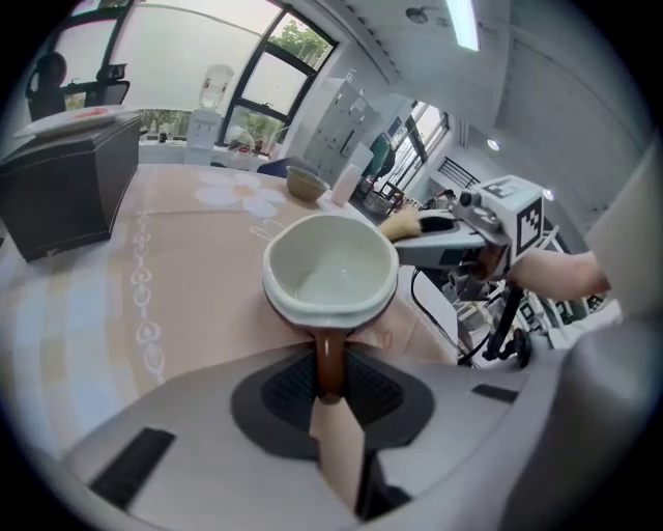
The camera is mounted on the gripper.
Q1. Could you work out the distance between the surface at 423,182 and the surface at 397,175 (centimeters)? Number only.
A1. 124.6

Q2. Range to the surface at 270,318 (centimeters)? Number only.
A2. 12.8

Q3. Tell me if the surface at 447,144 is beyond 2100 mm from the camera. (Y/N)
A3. Y.

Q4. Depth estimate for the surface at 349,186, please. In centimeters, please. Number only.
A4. 43.6

